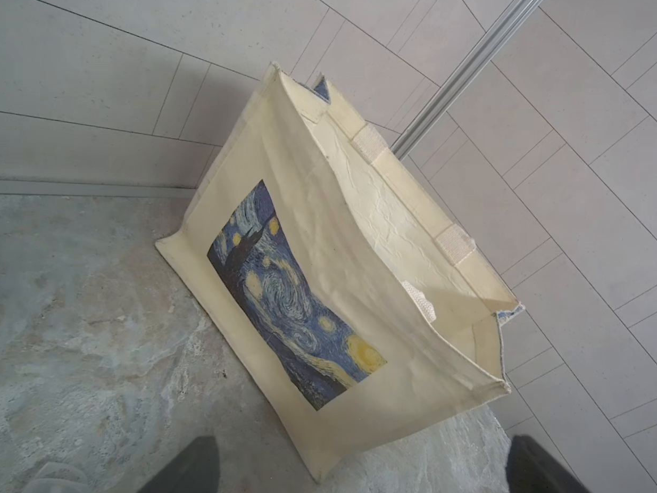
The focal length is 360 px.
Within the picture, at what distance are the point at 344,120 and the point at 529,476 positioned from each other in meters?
0.413

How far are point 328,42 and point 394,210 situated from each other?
0.926 feet

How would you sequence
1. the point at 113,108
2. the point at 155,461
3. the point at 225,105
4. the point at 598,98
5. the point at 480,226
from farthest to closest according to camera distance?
the point at 480,226
the point at 598,98
the point at 225,105
the point at 113,108
the point at 155,461

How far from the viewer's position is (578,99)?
2.069 ft

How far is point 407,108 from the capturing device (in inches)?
30.13

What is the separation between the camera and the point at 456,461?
57.6 centimetres

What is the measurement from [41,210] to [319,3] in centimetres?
41.4

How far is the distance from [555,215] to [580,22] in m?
0.341

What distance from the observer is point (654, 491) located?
597 millimetres

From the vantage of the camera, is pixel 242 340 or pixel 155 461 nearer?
pixel 155 461

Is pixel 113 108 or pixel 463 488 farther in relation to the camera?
pixel 463 488

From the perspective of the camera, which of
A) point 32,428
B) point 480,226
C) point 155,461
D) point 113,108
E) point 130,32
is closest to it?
point 32,428

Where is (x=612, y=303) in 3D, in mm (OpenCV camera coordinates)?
(539, 101, 621)

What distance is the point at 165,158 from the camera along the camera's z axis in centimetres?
55.2

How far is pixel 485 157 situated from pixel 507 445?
56.2 centimetres

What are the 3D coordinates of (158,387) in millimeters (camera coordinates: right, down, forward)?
(-175, 137, 395)

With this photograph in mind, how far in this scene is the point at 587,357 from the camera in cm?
65.6

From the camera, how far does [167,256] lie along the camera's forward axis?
1.604 ft

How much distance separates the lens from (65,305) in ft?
1.291

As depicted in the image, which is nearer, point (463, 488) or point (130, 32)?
point (130, 32)

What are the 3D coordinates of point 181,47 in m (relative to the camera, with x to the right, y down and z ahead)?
(-0.174, -0.224, 0.449)

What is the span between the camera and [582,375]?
0.664 m

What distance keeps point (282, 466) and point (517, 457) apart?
15.43 inches
